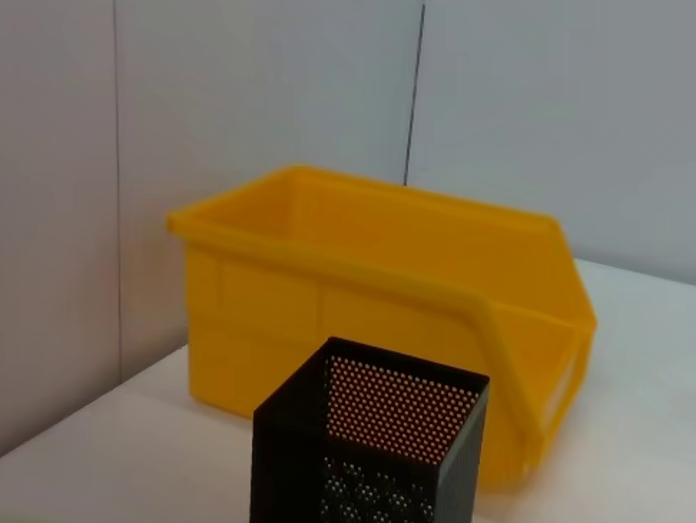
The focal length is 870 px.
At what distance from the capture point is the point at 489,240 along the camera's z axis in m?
0.526

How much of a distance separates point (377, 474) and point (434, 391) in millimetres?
68

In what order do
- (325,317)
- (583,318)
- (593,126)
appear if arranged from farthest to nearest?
1. (593,126)
2. (583,318)
3. (325,317)

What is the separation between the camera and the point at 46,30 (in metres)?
0.435

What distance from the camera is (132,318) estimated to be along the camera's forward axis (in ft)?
1.796

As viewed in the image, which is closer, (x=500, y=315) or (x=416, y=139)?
(x=500, y=315)

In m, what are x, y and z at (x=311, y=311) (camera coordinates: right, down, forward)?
(-0.019, 0.026, 0.450)

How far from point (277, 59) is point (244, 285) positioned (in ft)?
0.710

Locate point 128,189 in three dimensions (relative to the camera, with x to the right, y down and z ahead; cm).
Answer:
(-12.9, -4.2, 51.5)

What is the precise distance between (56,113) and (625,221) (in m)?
0.517

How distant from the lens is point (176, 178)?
1.810ft

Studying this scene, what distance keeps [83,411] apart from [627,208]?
1.645ft

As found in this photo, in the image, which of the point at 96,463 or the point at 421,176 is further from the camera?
the point at 421,176

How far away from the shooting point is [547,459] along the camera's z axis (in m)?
0.493

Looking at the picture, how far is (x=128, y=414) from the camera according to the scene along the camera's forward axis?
502mm

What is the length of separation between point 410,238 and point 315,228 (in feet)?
0.216

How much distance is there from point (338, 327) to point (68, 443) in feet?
0.525

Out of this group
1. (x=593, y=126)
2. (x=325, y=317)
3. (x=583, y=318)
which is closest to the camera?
(x=325, y=317)

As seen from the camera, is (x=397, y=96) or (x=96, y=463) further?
(x=397, y=96)

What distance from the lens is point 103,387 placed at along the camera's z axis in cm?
53.9

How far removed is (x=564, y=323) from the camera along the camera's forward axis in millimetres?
520

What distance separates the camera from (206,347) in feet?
1.620

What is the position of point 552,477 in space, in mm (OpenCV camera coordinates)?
(110, 117, 476)
